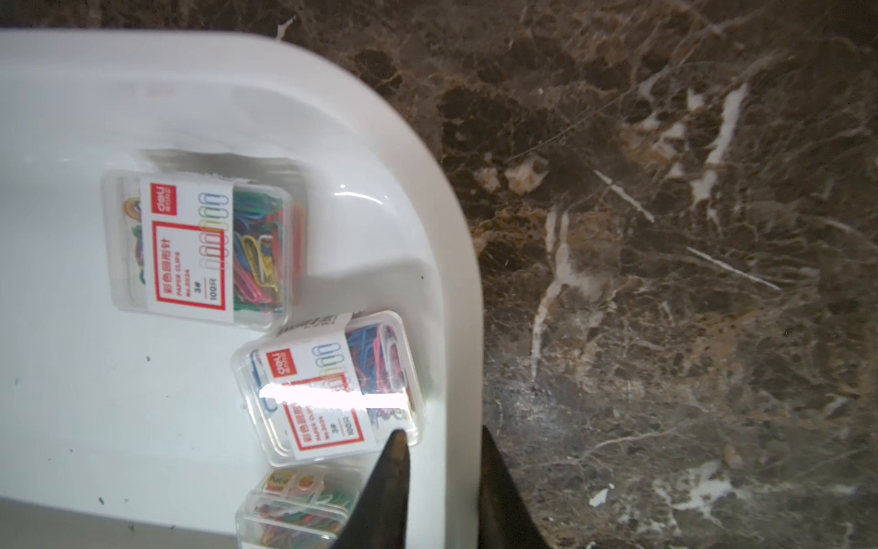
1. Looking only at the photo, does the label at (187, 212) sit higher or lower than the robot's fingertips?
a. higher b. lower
a.
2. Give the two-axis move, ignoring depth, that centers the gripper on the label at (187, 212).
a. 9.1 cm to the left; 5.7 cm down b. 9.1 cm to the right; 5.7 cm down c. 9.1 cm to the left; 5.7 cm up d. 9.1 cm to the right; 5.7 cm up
c.
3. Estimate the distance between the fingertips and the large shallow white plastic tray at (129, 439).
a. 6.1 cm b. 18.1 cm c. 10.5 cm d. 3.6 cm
b.
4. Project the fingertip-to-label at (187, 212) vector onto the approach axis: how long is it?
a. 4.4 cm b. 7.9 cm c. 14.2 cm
a.
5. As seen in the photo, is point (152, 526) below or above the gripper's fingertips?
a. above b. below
b.
